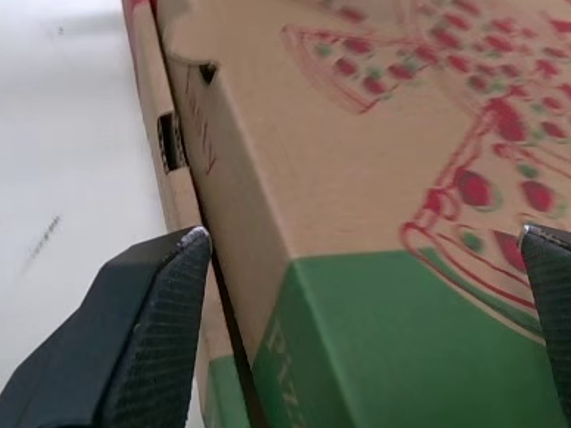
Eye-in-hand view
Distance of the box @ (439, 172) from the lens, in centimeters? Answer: 13.4 centimeters.
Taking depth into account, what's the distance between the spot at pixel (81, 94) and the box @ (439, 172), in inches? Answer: 5.5 inches.
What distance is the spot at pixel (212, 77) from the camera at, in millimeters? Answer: 138 millimeters.
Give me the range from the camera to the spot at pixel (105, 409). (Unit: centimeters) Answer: 6.1 centimeters.
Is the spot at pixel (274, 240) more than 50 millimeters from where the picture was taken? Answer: Yes.
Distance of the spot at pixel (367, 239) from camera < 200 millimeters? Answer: Yes.
